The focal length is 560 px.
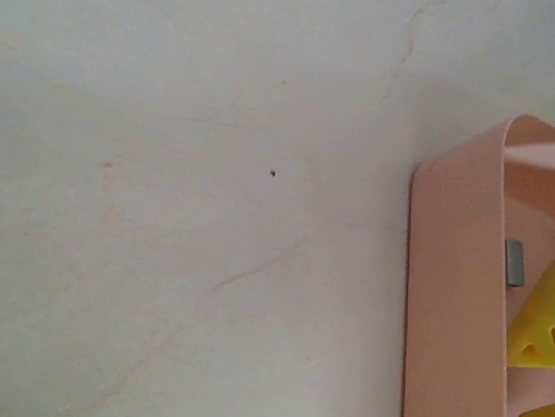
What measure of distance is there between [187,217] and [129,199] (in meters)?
0.017

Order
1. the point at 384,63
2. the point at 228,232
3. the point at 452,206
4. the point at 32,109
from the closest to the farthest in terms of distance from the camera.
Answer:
the point at 32,109
the point at 228,232
the point at 452,206
the point at 384,63

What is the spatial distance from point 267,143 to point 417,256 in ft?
0.232

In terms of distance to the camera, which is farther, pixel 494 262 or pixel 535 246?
pixel 535 246

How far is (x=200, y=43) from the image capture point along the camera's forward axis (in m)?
0.170

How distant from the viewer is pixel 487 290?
0.563 feet

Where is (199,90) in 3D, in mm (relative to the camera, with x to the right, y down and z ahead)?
(-23, -34, 167)

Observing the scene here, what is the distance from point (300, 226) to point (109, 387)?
0.077m

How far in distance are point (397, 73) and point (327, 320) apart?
0.105 metres

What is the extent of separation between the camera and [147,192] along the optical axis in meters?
0.151

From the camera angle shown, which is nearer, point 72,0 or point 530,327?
point 72,0

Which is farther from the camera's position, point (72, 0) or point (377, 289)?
point (377, 289)

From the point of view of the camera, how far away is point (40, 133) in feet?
0.448

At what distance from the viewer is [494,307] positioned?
0.550ft

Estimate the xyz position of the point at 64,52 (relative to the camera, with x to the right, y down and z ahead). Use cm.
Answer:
(-5.4, -3.9, 14.4)

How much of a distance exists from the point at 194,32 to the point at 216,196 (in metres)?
0.049

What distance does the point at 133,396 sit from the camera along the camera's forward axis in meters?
0.138

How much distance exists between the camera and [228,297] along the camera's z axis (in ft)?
0.526

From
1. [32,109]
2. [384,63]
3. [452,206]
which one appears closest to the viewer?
[32,109]

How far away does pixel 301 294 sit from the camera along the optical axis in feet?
0.579

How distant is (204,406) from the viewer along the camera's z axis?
15.0 cm

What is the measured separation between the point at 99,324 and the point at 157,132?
5.4 cm

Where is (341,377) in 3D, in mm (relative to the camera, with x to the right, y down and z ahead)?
(21, 55, 181)
